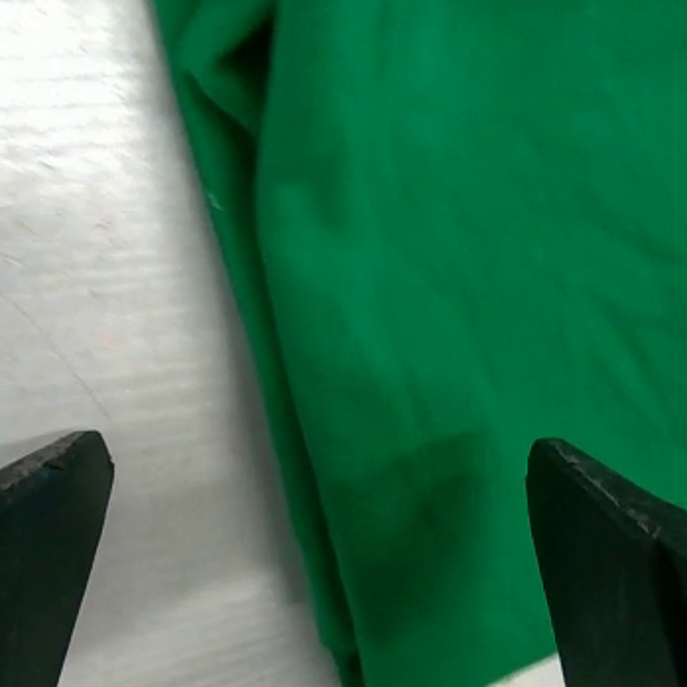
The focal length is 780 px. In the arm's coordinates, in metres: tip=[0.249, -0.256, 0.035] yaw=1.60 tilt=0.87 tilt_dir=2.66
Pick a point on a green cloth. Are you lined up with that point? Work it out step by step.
Green cloth: at (605, 168)
Going straight down, the gripper lands at: (311, 454)
Error right in the picture ≈ 0.070 m
Error up in the picture ≈ 0.057 m
Picture right, in the arm's axes = (cos(yaw), sin(yaw)) = (cos(1.60), sin(1.60)) = (-0.029, 1.000)
Picture up, in the arm's axes = (-sin(yaw), cos(yaw)) = (-1.000, -0.029)
Move = error right × picture right + error up × picture up = 0.070 × (-0.029, 1.000) + 0.057 × (-1.000, -0.029) = (-0.059, 0.068) m
Target = tip + move = (0.249, -0.256) + (-0.059, 0.068) = (0.190, -0.188) m
Distance to move = √((-0.059)² + 0.068²) = 0.090 m
Lined up (within 0.02 m)? 0.090 ≥ 0.02, so no
